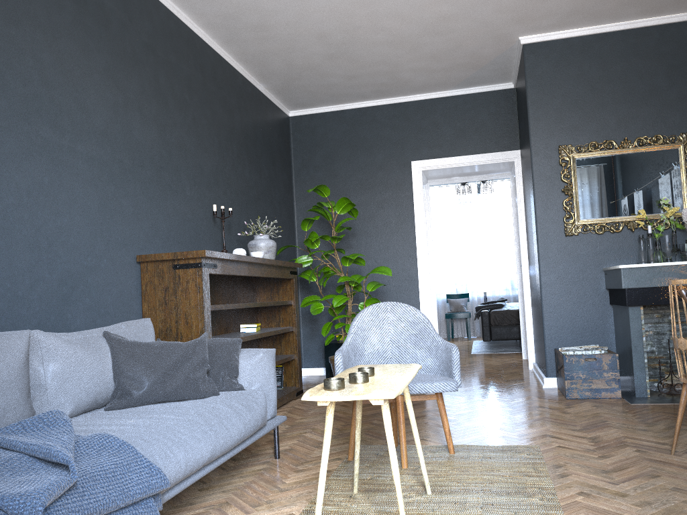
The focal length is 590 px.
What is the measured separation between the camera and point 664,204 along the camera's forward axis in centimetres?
483

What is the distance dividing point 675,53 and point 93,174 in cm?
457

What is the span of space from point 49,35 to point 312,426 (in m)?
2.74

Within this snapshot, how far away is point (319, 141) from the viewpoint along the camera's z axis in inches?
265

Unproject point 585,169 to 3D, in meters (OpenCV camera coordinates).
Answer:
(2.02, -0.82, 4.98)

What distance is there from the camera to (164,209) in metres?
3.95

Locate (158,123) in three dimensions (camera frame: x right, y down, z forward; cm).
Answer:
(-123, -95, 396)

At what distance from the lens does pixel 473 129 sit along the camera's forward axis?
634 centimetres

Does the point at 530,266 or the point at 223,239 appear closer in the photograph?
the point at 223,239

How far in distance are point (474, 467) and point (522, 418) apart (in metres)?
1.17

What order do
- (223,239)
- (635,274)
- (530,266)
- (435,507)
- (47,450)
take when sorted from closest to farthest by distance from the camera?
(47,450)
(435,507)
(635,274)
(223,239)
(530,266)

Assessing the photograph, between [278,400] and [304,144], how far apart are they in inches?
127

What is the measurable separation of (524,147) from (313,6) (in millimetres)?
2421

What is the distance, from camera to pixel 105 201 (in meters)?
3.34

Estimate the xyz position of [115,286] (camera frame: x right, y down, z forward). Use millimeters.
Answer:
(-1294, 111, 3369)

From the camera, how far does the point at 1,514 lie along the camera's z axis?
135cm

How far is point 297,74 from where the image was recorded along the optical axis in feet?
18.6

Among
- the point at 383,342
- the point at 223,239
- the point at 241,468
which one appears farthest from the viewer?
the point at 223,239

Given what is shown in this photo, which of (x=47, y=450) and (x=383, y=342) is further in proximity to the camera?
(x=383, y=342)

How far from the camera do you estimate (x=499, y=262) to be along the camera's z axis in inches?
417

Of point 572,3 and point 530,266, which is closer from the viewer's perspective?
point 572,3

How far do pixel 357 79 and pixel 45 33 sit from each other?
3.44 metres

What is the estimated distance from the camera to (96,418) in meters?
2.41
